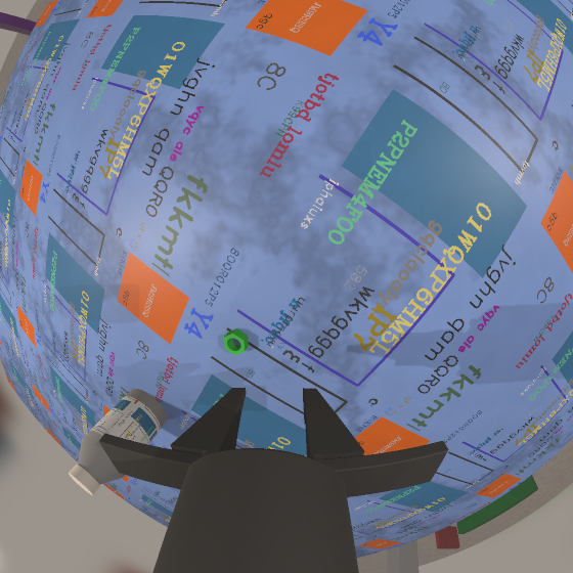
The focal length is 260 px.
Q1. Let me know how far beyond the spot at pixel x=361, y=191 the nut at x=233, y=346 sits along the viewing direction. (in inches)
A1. 1.8 inches

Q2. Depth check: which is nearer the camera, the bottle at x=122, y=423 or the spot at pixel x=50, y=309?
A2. the bottle at x=122, y=423

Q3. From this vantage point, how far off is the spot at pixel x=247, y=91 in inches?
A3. 5.2 inches

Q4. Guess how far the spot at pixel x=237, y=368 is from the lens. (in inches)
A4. 7.8 inches

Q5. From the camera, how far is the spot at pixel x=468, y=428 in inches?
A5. 6.9 inches

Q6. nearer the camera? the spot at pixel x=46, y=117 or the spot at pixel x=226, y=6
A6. the spot at pixel x=226, y=6

